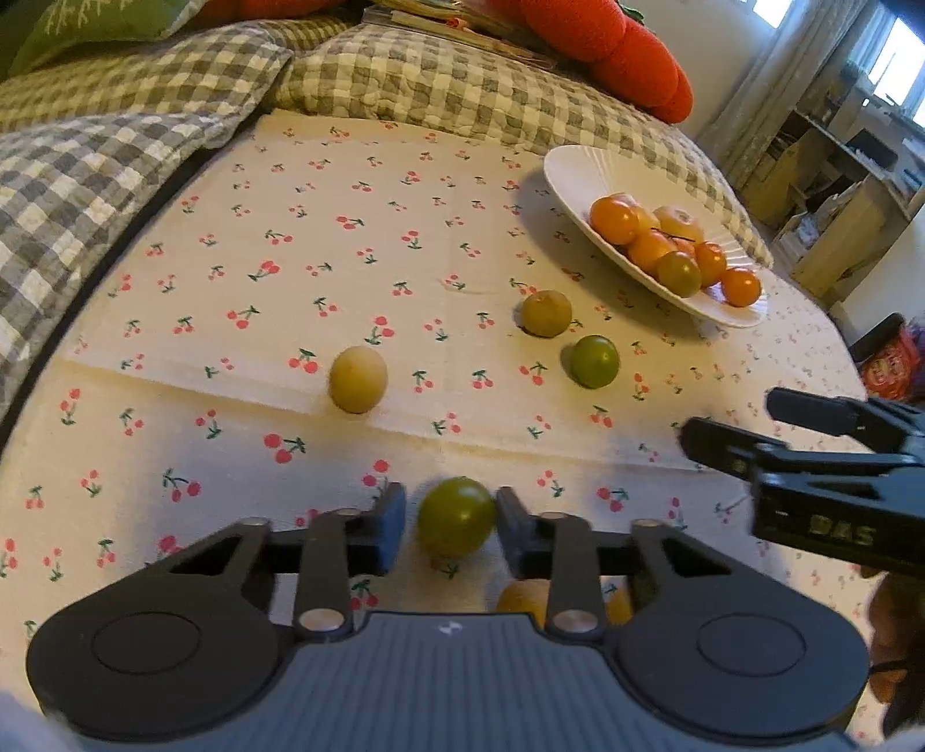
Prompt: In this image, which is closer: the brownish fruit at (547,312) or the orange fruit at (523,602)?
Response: the orange fruit

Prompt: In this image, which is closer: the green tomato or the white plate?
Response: the green tomato

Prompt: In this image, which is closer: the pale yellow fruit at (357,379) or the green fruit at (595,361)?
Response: the pale yellow fruit

